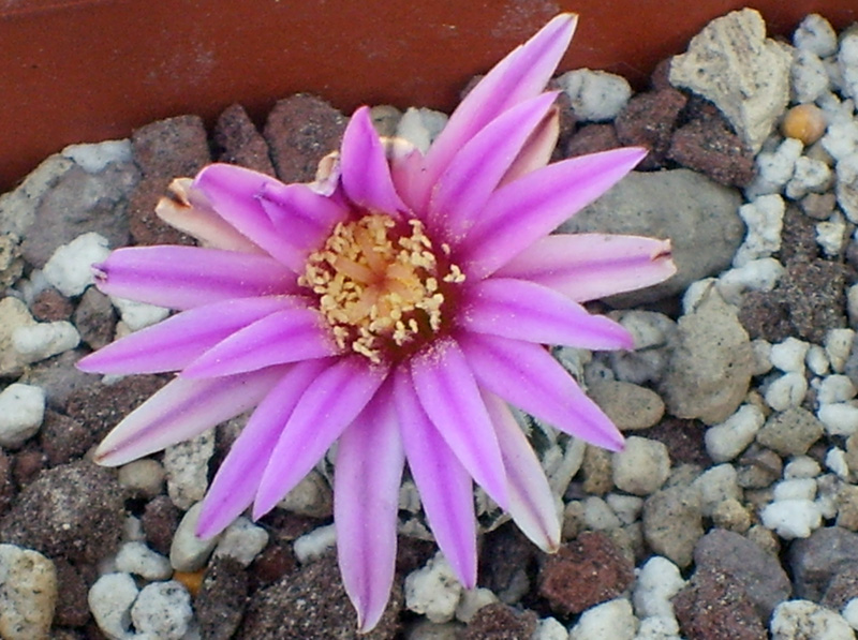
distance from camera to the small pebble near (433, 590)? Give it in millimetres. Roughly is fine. 103 mm
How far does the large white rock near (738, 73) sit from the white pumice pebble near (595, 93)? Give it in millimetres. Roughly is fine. 9 mm
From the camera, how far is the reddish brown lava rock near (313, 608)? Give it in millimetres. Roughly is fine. 102 mm
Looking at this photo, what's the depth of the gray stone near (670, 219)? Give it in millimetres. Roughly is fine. 112 mm
